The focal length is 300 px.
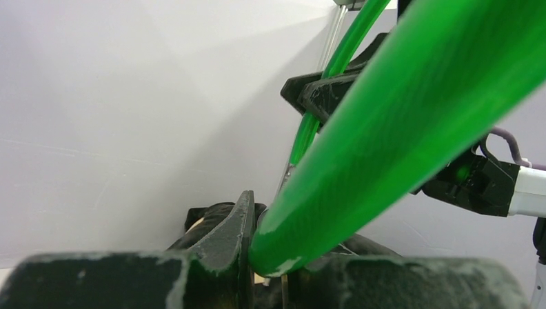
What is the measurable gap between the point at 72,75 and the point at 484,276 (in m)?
0.711

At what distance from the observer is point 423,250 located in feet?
2.671

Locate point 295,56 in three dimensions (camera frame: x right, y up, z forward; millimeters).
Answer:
(77, 337, 1028)

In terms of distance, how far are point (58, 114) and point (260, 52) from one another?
562 mm

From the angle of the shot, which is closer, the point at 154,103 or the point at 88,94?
the point at 88,94

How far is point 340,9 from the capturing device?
111.8 centimetres

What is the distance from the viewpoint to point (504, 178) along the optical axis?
0.284 m

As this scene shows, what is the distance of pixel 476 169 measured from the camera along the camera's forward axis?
283mm

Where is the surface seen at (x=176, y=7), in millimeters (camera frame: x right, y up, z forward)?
(-225, 342, 698)

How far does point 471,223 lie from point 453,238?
0.061 metres

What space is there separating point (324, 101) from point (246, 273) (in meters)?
0.135

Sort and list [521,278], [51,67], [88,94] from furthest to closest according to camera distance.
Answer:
1. [521,278]
2. [88,94]
3. [51,67]

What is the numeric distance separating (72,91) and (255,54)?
1.633 ft

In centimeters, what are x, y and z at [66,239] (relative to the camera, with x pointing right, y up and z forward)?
(-45.2, -18.7, 64.4)

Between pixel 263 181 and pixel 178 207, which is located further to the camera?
pixel 263 181

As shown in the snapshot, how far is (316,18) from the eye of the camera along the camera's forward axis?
1.057 metres

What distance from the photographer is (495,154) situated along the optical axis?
751mm

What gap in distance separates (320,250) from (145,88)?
0.718 meters

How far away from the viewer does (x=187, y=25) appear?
2.386 ft

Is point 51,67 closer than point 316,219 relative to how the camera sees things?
No

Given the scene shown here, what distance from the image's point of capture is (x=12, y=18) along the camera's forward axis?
50.3 cm

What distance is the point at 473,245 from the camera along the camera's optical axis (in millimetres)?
747

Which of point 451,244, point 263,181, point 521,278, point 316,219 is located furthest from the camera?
point 263,181
